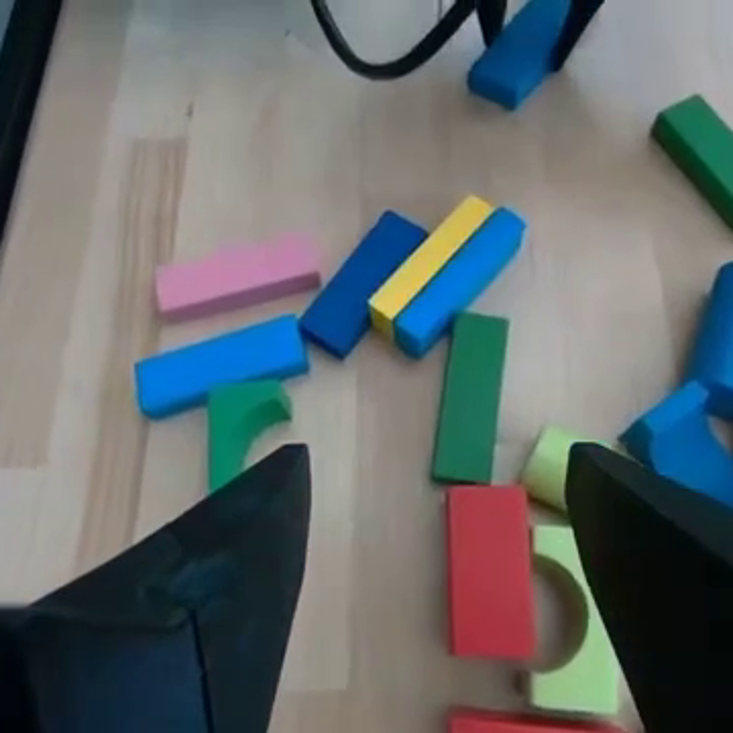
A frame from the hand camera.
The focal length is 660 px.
Q1. Does the red block at [489, 552] have a width larger than 70 mm? Yes or no?
A1. No

Q2. Compared with the red block at [489, 552], is the yellow-green arch block at [575, 689] down or up in the picture?
A2. Down

